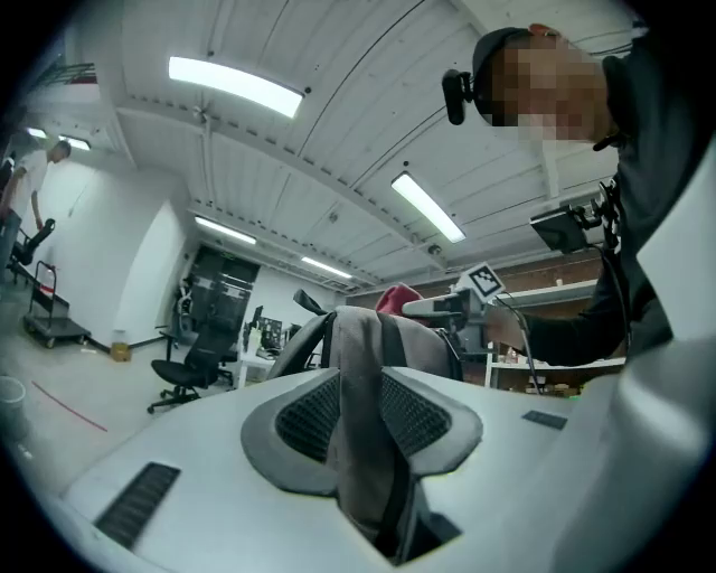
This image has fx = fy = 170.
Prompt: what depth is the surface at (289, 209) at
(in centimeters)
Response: 263.7 cm.

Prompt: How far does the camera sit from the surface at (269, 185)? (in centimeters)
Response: 212.2 cm.

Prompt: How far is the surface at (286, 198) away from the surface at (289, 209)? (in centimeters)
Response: 27.8 cm.

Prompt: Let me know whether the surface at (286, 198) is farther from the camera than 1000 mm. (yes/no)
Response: Yes.

